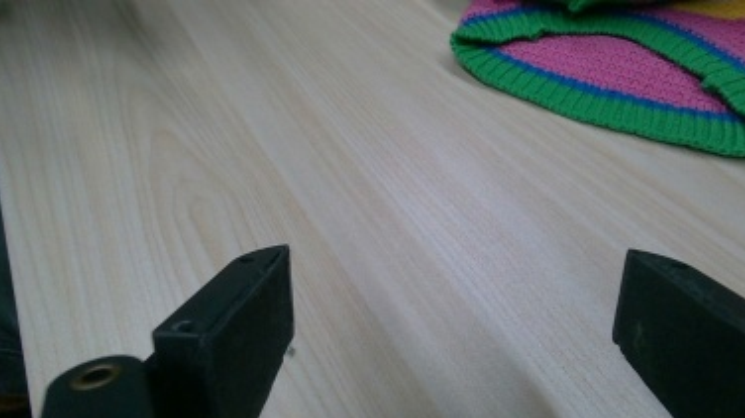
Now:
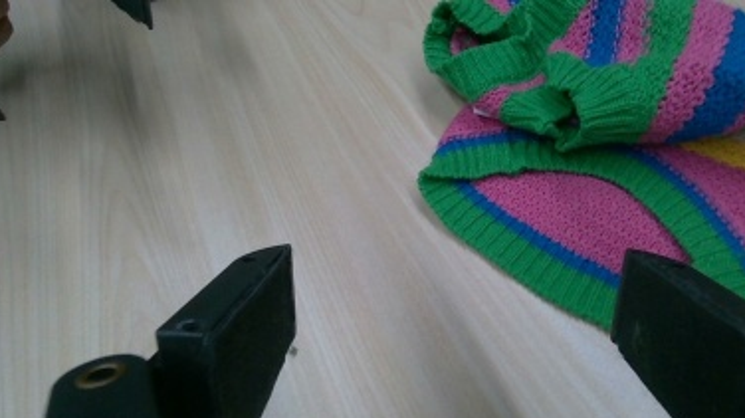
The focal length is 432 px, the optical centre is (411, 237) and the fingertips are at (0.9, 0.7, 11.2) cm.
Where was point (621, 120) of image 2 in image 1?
out of view
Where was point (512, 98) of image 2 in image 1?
out of view
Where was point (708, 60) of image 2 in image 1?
out of view
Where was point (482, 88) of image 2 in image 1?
out of view
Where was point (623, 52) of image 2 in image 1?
out of view
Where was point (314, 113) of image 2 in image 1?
[332, 14]
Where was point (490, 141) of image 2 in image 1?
[507, 14]
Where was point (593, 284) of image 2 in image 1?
[623, 105]
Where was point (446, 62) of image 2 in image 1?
out of view
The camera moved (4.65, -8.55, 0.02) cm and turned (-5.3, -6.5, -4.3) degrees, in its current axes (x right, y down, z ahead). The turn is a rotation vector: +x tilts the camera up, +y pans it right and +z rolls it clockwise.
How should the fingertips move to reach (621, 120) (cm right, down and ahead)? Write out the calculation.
Same point in image 1: out of view, so can't triangulate
Depth ~ 17.0 cm
Right of the camera = (x - centre x) * depth / focal length = (621 - 411) * 17.0 / 432 = 8.3 cm
Down from the camera = (y - centre y) * depth / focal length = (120 - 237) * 17.0 / 432 = -4.6 cm
From the fingertips = (right, down, depth) - fingertips = (8.3, -4.6, 17.0) - (0.9, 0.7, 11.2) = (7.4, -5.3, 5.8) cm
Would closing now pinch that exact spot? no
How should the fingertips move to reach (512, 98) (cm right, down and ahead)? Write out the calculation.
Same point in image 1: out of view, so can't triangulate
Depth ~ 19.0 cm
Right of the camera = (x - centre x) * depth / focal length = (512 - 411) * 19.0 / 432 = 4.4 cm
Down from the camera = (y - centre y) * depth / focal length = (98 - 237) * 19.0 / 432 = -6.1 cm
From the fingertips = (right, down, depth) - fingertips = (4.4, -6.1, 19.0) - (0.9, 0.7, 11.2) = (3.5, -6.8, 7.8) cm
Would closing now pinch that exact spot? no
